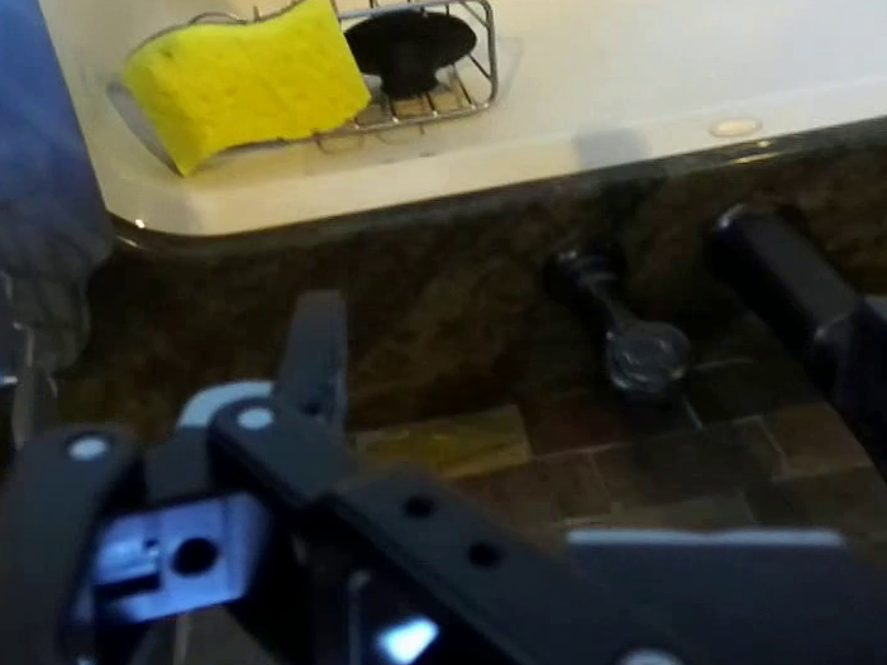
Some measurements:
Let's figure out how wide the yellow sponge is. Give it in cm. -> 6.5
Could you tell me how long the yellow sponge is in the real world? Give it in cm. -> 11.3
